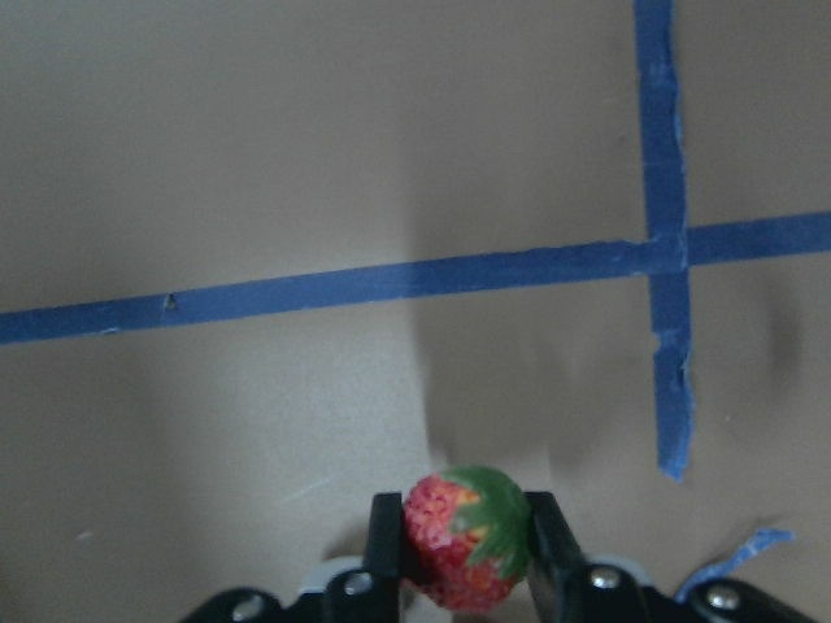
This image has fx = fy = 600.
What about the strawberry located at [465, 513], within 8 millimeters of the jaw tips? True or false?
False.

